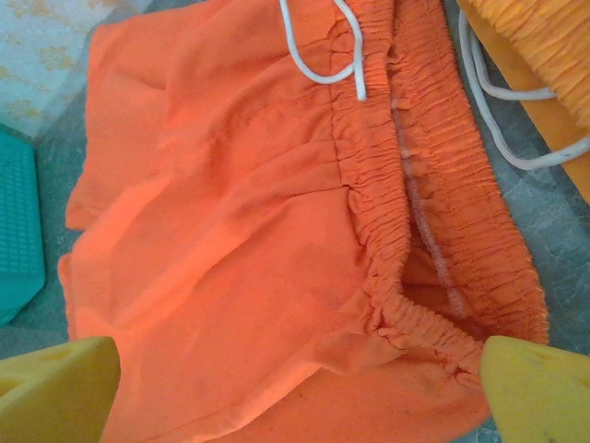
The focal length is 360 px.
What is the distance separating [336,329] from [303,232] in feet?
0.219

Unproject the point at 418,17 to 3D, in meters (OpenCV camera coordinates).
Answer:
(0.081, -0.135, 0.240)

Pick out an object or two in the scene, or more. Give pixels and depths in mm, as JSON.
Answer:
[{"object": "white drawstring", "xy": [359, 81], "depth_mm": 245}]

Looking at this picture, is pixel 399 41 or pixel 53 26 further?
pixel 53 26

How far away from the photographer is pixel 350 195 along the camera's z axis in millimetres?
234

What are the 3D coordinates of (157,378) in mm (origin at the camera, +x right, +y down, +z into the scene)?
(-132, 149, 332)

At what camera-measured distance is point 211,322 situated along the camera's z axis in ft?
0.981

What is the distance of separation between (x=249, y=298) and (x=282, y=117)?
0.464 ft

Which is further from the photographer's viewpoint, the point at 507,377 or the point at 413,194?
the point at 413,194

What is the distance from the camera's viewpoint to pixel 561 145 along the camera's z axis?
16.2 cm

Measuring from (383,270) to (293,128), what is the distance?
0.423ft

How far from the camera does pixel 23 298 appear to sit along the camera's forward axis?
0.555 meters

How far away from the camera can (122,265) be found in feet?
1.227

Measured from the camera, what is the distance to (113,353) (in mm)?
93

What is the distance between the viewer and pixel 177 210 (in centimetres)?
33.1

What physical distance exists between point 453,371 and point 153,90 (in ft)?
1.284

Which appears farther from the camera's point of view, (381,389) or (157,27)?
(157,27)

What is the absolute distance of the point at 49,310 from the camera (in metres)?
0.548
